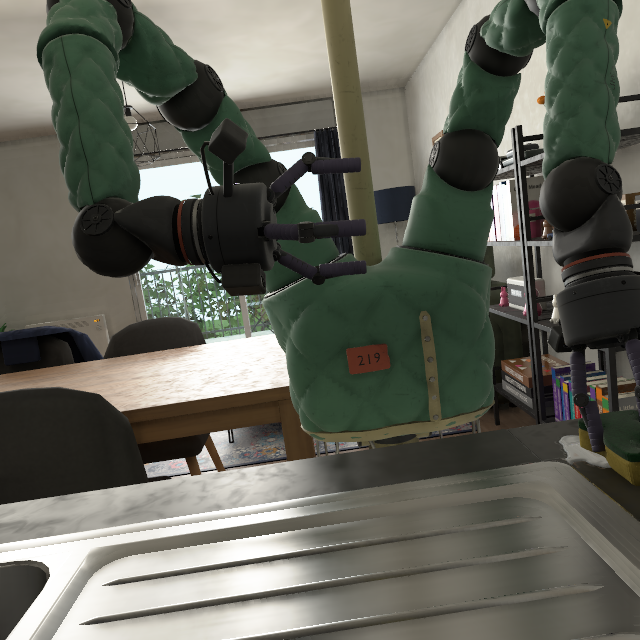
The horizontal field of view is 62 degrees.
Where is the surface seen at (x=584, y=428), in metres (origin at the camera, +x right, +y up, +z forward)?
(0.263, -0.108, 0.533)

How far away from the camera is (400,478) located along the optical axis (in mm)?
538

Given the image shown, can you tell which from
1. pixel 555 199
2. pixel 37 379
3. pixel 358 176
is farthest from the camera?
pixel 37 379

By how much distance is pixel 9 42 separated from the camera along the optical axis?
315.0 cm

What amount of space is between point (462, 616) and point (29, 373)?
220.5 cm

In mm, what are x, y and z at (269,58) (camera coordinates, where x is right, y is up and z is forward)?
(-379, 1963, 4023)

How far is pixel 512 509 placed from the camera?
45.9cm

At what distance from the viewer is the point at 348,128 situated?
0.96m

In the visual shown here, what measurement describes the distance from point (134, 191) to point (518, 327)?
9.252ft

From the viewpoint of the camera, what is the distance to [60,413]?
3.920 feet

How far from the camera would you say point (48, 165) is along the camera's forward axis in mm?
5318

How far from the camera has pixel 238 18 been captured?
3.26m

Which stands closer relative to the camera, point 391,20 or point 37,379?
point 37,379

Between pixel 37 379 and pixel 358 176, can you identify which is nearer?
pixel 358 176

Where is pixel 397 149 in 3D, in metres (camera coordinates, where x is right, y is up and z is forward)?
(0.786, 1.729, 5.433)

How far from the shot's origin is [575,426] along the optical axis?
23.78 inches

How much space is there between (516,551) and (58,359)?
229.3 centimetres

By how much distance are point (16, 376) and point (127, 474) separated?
112.1 centimetres

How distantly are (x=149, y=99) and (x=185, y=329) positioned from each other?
163.2 cm

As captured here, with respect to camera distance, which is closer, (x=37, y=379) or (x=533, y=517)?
(x=533, y=517)

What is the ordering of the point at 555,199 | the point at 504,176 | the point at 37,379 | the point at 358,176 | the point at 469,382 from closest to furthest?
the point at 555,199
the point at 469,382
the point at 358,176
the point at 37,379
the point at 504,176

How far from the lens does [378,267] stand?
91.9cm

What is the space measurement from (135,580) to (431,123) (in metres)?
4.69
